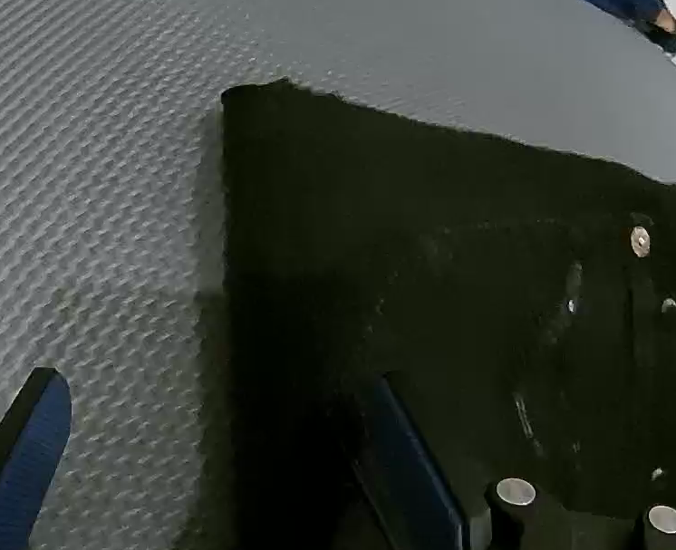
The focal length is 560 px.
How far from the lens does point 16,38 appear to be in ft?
0.518

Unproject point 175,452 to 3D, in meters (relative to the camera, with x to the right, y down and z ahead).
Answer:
(-0.041, 0.048, 0.139)

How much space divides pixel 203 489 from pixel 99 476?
28mm

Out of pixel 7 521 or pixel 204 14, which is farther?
pixel 204 14

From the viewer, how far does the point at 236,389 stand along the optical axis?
0.151 m

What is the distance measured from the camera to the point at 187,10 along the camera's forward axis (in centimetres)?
20.4

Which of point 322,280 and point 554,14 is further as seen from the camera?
point 554,14

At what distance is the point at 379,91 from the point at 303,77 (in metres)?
0.040

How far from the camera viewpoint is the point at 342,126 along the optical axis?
16.9 cm

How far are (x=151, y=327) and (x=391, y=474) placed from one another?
0.083 metres

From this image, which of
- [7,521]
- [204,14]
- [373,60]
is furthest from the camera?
[373,60]

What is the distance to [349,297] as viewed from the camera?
0.464 feet

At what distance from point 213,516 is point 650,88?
1.901 ft

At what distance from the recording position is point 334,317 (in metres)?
0.139

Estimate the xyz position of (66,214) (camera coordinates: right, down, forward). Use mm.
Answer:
(-78, -17, 147)

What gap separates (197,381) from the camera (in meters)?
0.150

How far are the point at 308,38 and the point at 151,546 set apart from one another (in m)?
0.209

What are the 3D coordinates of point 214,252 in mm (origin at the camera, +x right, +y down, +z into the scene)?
(-38, -7, 168)

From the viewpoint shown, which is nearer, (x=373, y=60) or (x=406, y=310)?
(x=406, y=310)

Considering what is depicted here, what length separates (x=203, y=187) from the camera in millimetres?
175

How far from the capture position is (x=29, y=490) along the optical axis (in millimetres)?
81

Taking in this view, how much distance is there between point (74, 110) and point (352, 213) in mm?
96

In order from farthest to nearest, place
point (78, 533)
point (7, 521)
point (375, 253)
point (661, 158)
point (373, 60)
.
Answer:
point (661, 158) → point (373, 60) → point (375, 253) → point (78, 533) → point (7, 521)
